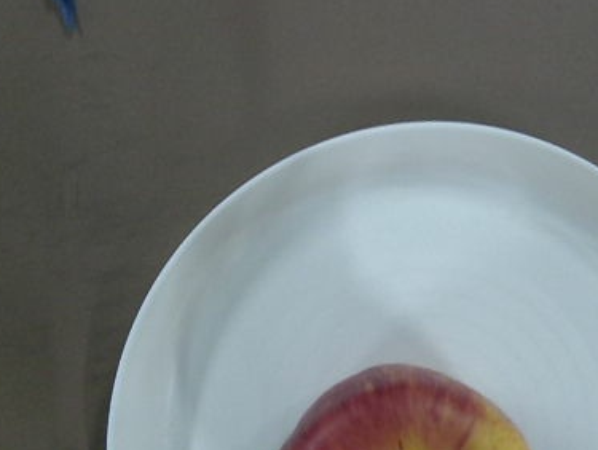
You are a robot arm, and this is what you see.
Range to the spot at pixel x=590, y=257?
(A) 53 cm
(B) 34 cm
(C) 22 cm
(C)
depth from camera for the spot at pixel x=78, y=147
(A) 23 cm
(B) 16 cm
(A)
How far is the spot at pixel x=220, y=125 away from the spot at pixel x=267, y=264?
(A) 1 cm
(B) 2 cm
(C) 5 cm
(C)
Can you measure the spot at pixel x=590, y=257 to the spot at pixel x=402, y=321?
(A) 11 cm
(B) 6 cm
(B)
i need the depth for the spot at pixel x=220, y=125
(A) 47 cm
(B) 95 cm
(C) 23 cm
(C)
